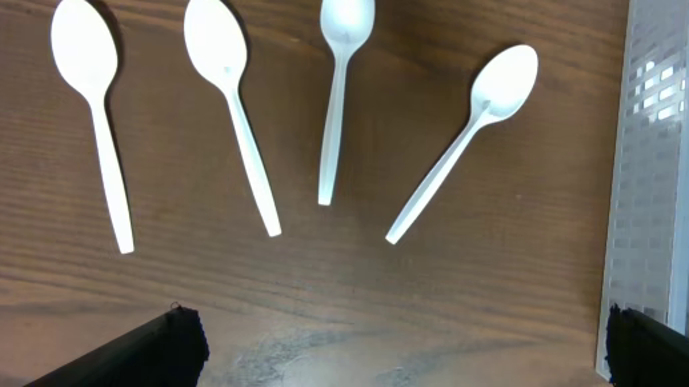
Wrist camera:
Prompt: I need the approach-axis distance from the fingertips to the spoon near <501, 87>. (Unit: inches) Just the number.
Response: 9.3

Prompt: What lateral offset separates the spoon near <501, 87> from the gripper's fingertips? (Unit: inches) Just the number. Use signs: + is right.
Response: 2.8

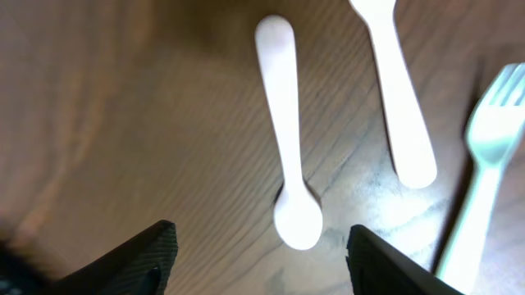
Prompt: I need the approach-axis distance from the fingertips to the white plastic utensil near <298, 215>. (Unit: inches) Just the number.
Response: 3.3

Prompt: What lateral offset separates the white plastic utensil near <298, 215> from the gripper's fingertips? (Unit: inches) Just the number. Positive means right.
Response: 1.1

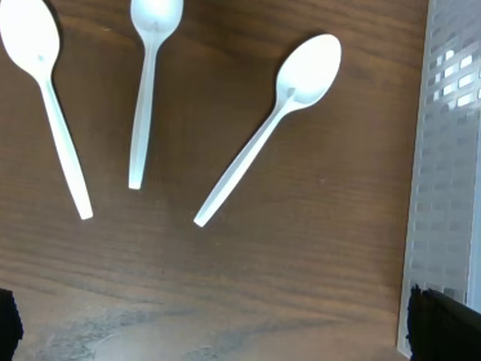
Prompt: I need the approach-axis distance from the fingertips to the spoon near <310, 68>. (Unit: inches) Just the number.
Response: 9.4

Prompt: What lateral offset separates the spoon near <310, 68> from the gripper's fingertips? (Unit: inches) Just the number. Count right as positive.
Response: 3.0

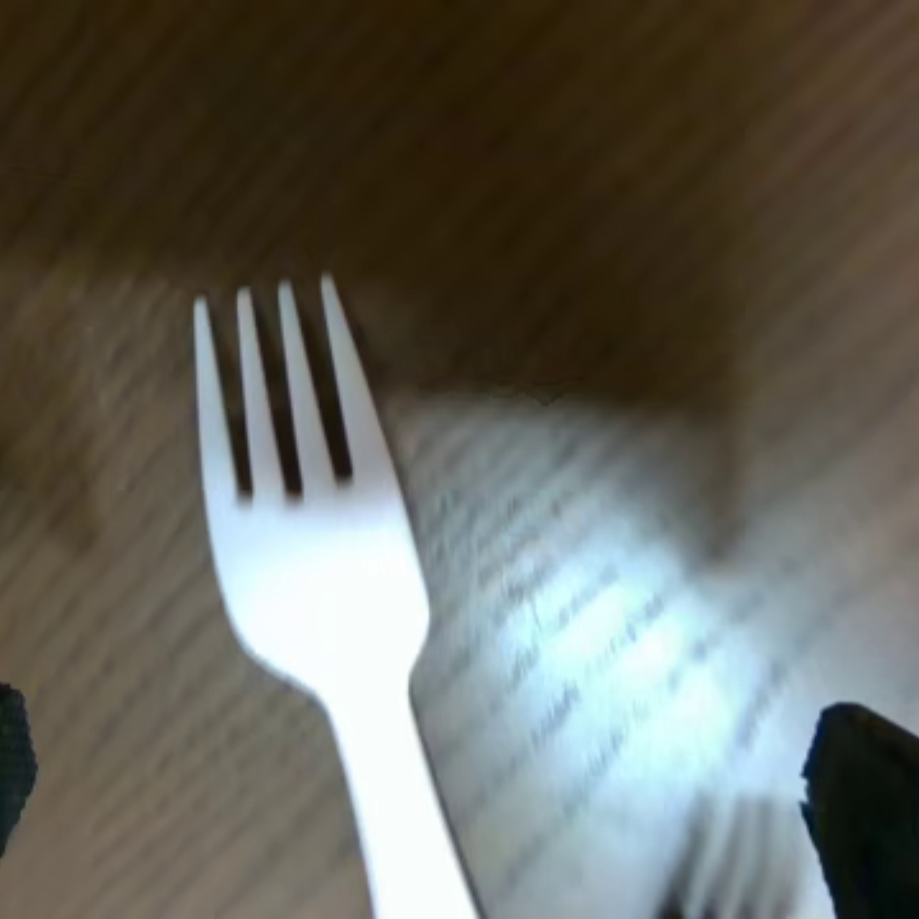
Prompt: I need the approach-axis distance from the fingertips to the white fork. (Unit: inches) Just the number.
Response: 1.0

Prompt: What lateral offset separates the white fork from the gripper's fingertips? (Unit: inches) Just the number. Positive means right.
Response: -0.5

